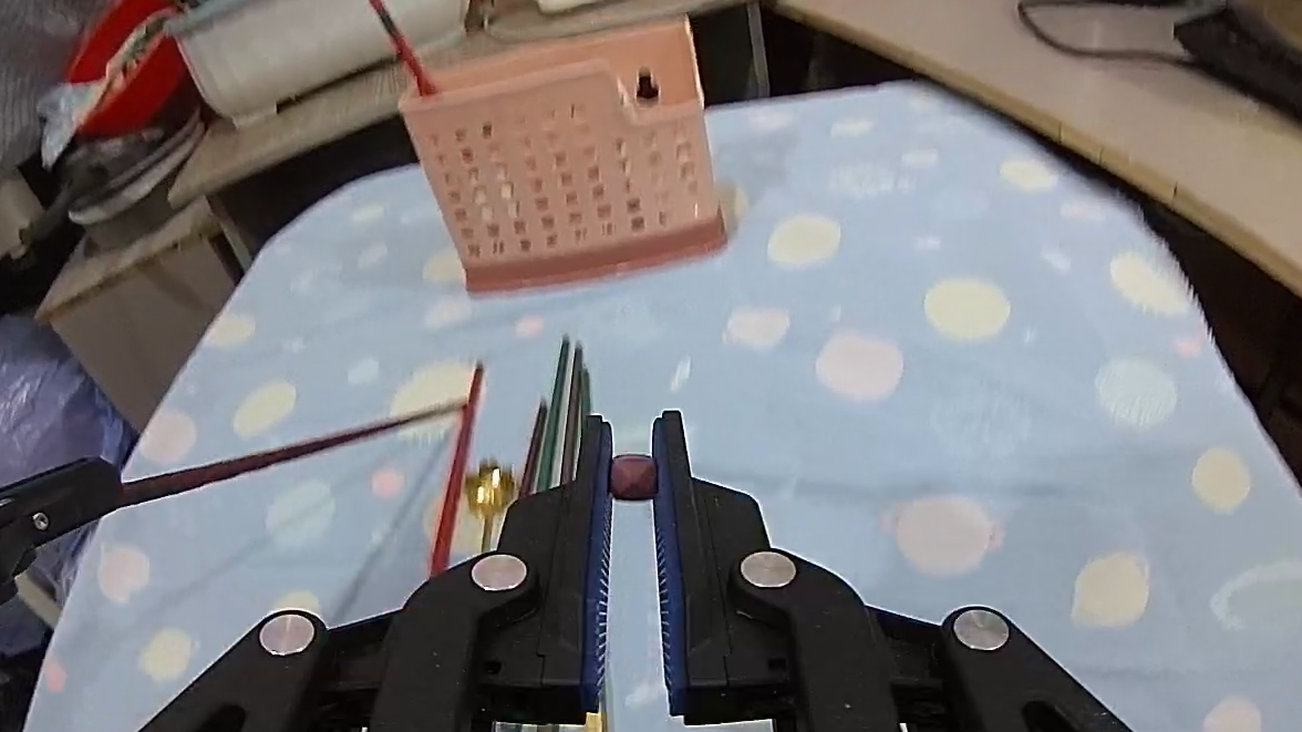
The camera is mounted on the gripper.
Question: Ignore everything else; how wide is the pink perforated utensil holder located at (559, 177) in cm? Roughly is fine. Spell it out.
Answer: Eighteen centimetres.

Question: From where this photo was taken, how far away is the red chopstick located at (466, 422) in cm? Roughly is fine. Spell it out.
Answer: Thirty-eight centimetres.

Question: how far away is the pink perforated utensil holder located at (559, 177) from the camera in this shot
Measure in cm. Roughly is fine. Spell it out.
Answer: Forty-three centimetres.

